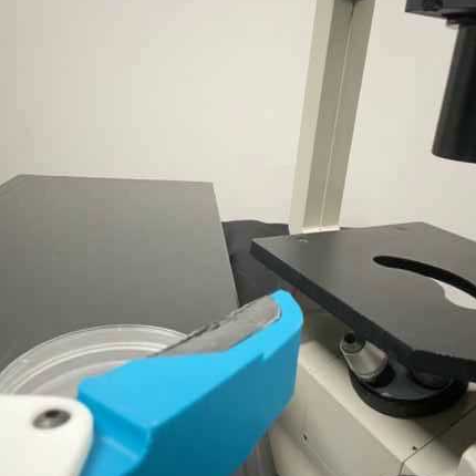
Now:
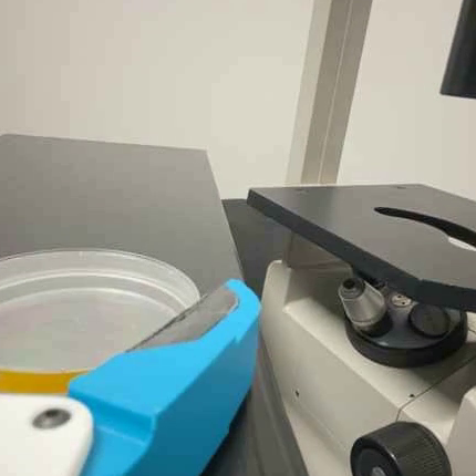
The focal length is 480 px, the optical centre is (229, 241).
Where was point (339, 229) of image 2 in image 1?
[337, 288]
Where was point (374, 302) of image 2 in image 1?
[375, 355]
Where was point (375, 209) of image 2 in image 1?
[375, 260]
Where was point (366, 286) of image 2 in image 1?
[366, 342]
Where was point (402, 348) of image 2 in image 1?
[403, 399]
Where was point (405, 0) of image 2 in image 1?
[408, 21]
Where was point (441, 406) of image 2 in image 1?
[442, 460]
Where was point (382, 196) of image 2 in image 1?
[383, 241]
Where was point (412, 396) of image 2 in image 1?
[414, 449]
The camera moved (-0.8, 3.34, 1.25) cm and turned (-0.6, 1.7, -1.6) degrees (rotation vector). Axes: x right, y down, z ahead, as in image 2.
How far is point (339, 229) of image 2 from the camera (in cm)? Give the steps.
Match in image 1: (337, 288)
Lens distortion: small
Corrected for the turn = (337, 288) rotated by (0.6, -1.7, 1.6) degrees = (321, 285)
Parallax in y = 285 - 229 = 56 px
Pixels from centre = 285 - 241 = 44 px
Depth = (focal length * move down - pixels from centre * move ahead) / parallax = (480 * 3.34 - 44 * 1.25) / 56 = (1603.2 - 55) / 56 = 1548.2 / 56 = 27.6 cm
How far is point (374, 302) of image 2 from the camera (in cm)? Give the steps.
Match in image 1: (375, 355)
Lens distortion: small
Corrected for the turn = (375, 355) rotated by (0.6, -1.7, 1.6) degrees = (356, 353)
Parallax in y = 353 - 302 = 51 px
Pixels from centre = 353 - 241 = 112 px
Depth = (focal length * move down - pixels from centre * move ahead) / parallax = (480 * 3.34 - 112 * 1.25) / 51 = (1603.2 - 140) / 51 = 1463.2 / 51 = 28.7 cm
